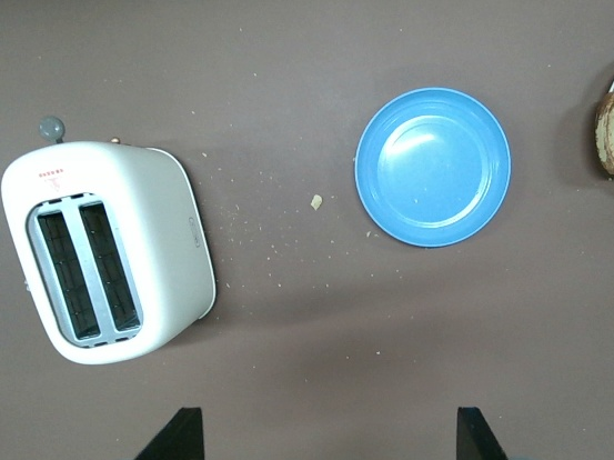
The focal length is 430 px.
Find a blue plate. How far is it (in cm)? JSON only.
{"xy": [433, 159], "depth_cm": 55.6}
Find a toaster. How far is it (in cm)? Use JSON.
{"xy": [104, 221], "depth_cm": 43.0}
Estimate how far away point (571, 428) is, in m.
0.624
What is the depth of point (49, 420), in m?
0.612
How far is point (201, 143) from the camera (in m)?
0.557
